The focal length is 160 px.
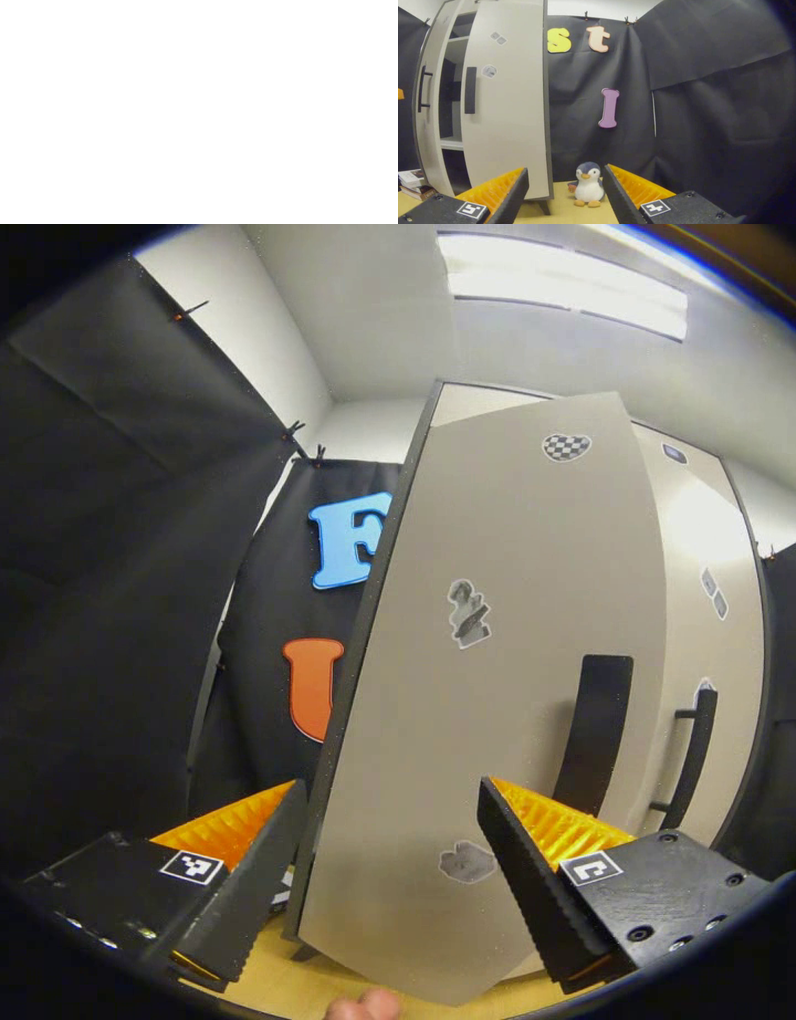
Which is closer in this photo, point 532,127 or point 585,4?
point 532,127

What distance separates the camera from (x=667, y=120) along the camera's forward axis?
1.043 m

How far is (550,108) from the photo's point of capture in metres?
1.004

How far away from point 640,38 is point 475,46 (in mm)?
1187

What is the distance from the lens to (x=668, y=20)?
86.7 centimetres

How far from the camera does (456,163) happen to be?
572 mm

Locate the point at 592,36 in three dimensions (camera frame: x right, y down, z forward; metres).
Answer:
(-0.007, -0.643, 1.098)

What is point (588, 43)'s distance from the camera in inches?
42.62

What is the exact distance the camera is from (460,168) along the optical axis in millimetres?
567

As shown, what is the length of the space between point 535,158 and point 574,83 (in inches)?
27.41

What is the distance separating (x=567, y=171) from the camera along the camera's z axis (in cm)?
104.3

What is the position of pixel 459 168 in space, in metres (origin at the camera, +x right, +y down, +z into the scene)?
(-0.699, 0.366, 0.564)

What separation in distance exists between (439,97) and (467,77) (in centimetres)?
36.7

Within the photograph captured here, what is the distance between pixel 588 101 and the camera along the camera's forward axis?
1.065 metres

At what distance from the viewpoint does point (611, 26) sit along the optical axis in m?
1.150

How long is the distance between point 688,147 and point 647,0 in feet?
5.570

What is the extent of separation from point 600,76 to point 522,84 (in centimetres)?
72.5

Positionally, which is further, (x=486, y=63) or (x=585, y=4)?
(x=585, y=4)

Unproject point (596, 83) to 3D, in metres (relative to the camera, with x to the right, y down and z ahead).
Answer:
(0.001, -0.221, 1.082)

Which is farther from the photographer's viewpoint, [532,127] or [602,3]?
[602,3]

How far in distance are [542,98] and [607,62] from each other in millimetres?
770
